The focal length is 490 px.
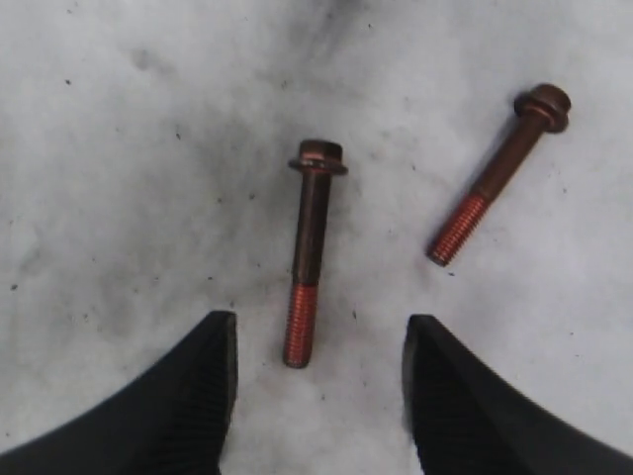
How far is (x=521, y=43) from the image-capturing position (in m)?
0.179

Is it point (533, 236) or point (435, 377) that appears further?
point (533, 236)

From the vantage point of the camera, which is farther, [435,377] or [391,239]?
[391,239]

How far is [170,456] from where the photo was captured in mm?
70

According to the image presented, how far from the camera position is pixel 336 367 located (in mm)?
163

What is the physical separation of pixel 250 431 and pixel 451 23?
155mm

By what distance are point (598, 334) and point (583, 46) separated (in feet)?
0.348

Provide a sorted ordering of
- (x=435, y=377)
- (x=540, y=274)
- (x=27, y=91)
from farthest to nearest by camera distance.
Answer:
(x=540, y=274), (x=27, y=91), (x=435, y=377)

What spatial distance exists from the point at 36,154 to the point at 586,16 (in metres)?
0.198

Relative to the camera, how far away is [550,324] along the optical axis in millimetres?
175

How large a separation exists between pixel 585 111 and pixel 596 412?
10.9 centimetres

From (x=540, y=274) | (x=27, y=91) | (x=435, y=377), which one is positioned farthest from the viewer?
(x=540, y=274)

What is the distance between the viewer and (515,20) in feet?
0.589

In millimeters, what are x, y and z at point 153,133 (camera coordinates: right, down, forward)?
(-53, -27, 158)

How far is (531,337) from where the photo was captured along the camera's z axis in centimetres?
17.4

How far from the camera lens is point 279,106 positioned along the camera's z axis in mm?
165

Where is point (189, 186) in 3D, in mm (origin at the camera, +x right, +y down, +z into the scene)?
(-41, -10, 159)

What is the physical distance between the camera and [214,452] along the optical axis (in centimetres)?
10.0

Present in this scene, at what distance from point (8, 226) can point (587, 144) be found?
198 millimetres

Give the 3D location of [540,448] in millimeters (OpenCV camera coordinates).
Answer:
(30, 31, 66)

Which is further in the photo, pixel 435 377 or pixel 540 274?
pixel 540 274

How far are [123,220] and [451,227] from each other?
0.350 ft

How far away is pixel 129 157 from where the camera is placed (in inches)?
6.15
